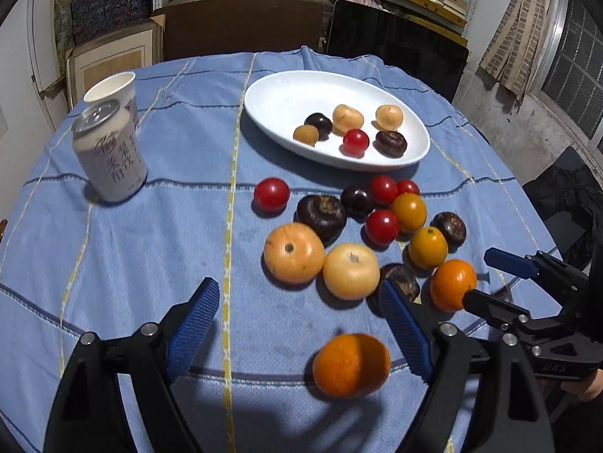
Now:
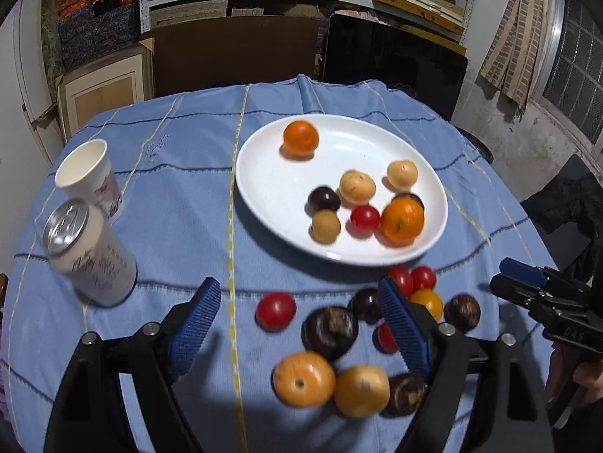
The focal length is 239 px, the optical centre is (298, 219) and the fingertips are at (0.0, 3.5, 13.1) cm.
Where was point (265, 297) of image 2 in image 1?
[262, 180]
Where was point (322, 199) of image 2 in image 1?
[316, 121]
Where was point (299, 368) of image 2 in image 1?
[290, 232]
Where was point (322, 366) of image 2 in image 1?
[312, 236]
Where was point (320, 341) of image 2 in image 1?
[310, 217]
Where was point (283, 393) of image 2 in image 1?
[272, 261]
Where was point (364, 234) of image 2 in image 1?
[354, 150]
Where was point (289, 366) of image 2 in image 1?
[280, 231]
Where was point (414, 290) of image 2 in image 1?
[398, 194]
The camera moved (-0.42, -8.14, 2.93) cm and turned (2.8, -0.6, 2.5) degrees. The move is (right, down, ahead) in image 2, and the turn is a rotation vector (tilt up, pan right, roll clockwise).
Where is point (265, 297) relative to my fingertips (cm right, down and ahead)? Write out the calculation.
Same point in image 1: (262, 180)
Lens distortion: small
Corrected for the turn = (262, 180) rotated by (-2.8, 0.6, -2.5) degrees = (263, 193)
Parallax in y = 193 - 297 = -104 px
Pixels from centre = 193 - 219 = -26 px
Depth = (focal length * move down - pixels from centre * move ahead) / parallax = (239 * (-8.14) - (-26) * 2.93) / (-104) = (-1945.46 - (-76.18)) / (-104) = -1869.28 / (-104) = 18.0 cm
Right of the camera ~ -2.6 cm
Down from the camera ~ 6.2 cm
Offset = (right, down, depth) - fingertips = (-2.6, 6.2, 18.0) - (0.0, 3.5, 13.1) = (-2.6, 2.7, 4.9) cm
Is that point where the fingertips would close? no
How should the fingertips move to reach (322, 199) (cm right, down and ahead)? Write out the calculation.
Same point in image 1: (316, 121)
Lens distortion: too large to triangulate
Depth by eye ~ 23.3 cm
Right of the camera = (x - centre x) * depth / focal length = (322 - 298) * 23.3 / 239 = 2.3 cm
Down from the camera = (y - centre y) * depth / focal length = (199 - 219) * 23.3 / 239 = -1.9 cm
Offset = (right, down, depth) - fingertips = (2.3, -1.9, 23.3) - (0.0, 3.5, 13.1) = (2.3, -5.4, 10.2) cm
Is that point where the fingertips would close? no
